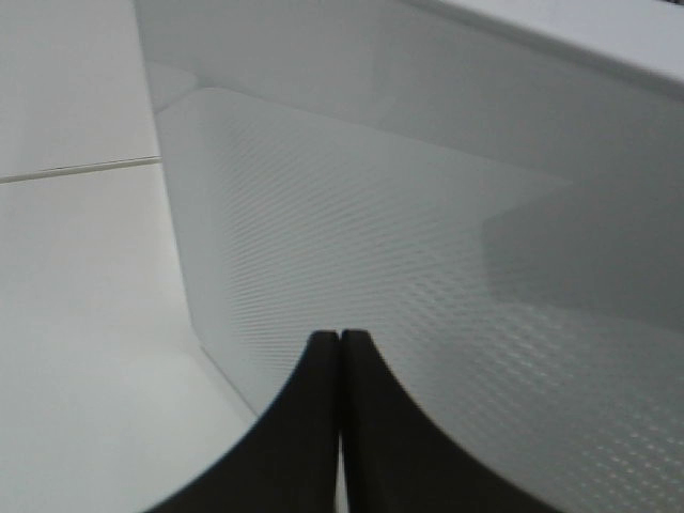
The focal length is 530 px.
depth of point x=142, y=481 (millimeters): 281
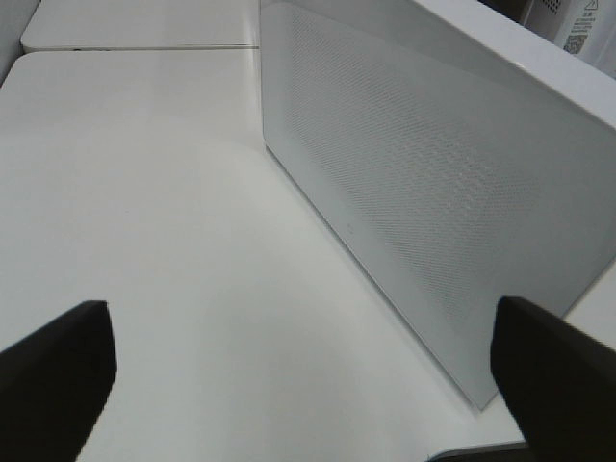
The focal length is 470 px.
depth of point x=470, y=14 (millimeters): 256
